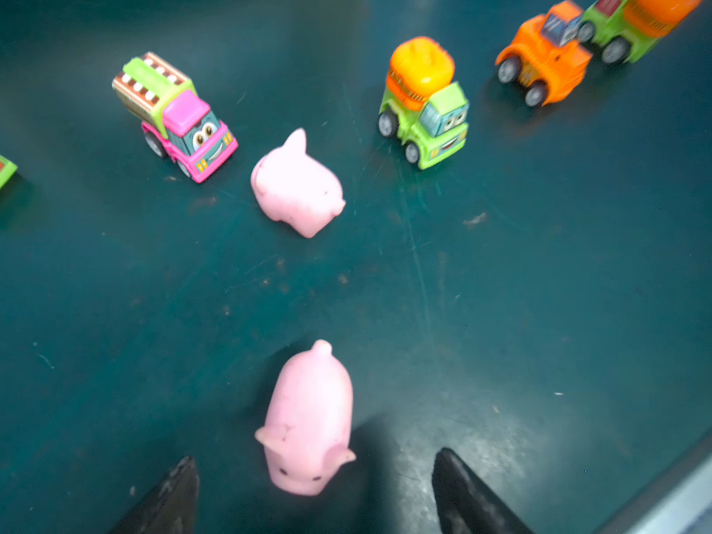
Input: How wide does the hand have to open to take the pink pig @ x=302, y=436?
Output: Somewhere near 2.9 cm.
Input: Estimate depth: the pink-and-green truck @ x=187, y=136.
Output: Roughly 13.4 cm.
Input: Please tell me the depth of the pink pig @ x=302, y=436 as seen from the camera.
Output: 9.8 cm or so.
